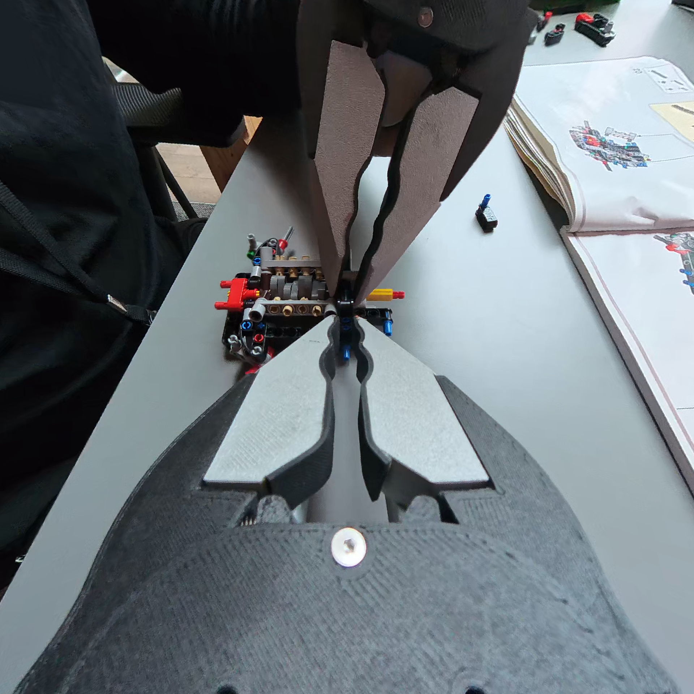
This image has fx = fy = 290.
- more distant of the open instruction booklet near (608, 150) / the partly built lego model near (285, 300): open instruction booklet
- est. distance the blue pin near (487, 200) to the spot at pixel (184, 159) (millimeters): 1718
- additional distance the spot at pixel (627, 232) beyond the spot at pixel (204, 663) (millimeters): 173
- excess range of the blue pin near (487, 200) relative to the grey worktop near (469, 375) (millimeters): 45
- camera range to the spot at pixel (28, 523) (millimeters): 231
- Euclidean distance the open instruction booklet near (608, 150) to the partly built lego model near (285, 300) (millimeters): 305
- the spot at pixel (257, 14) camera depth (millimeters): 235
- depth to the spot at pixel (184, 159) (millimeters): 1432
